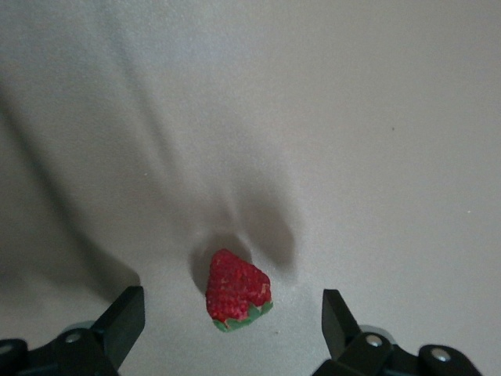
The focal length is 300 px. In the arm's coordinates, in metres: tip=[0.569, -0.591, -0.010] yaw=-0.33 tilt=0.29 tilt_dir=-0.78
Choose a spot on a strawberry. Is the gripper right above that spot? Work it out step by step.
Strawberry: at (238, 290)
Going straight down, the gripper lands at: (233, 306)
Gap right in the image ≈ -0.002 m
Gap up in the image ≈ 0.026 m
Image right, in the arm's axes = (cos(yaw), sin(yaw)) = (cos(-0.33), sin(-0.33)) = (0.946, -0.324)
Image up, in the arm's axes = (-sin(yaw), cos(yaw)) = (0.324, 0.946)
Move = gap right × image right + gap up × image up = -0.002 × (0.946, -0.324) + 0.026 × (0.324, 0.946) = (0.007, 0.025) m
New position = tip + move = (0.569, -0.591) + (0.007, 0.025) = (0.576, -0.566) m
Length of the move = √(0.007² + 0.025²) = 0.026 m
Lined up (within 0.02 m)? 0.026 ≥ 0.02, so no
